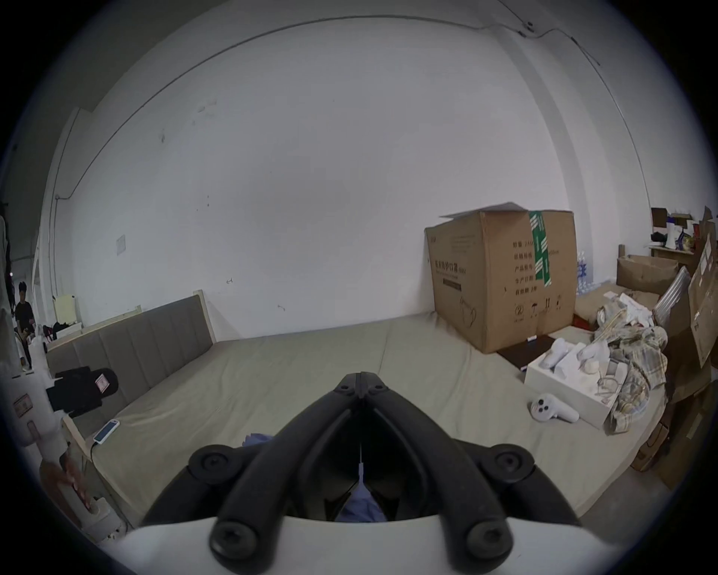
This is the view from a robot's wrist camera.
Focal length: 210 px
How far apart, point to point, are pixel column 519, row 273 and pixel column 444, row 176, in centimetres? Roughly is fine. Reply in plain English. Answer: The actual distance between pixel column 519, row 273 and pixel column 444, row 176 is close to 82 cm.
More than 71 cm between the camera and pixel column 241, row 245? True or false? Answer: True.
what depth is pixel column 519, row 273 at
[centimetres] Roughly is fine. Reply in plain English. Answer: From where the picture was taken, pixel column 519, row 273 is about 61 cm away.
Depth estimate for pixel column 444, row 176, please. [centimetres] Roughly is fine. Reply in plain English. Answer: The range from the camera to pixel column 444, row 176 is 112 cm.
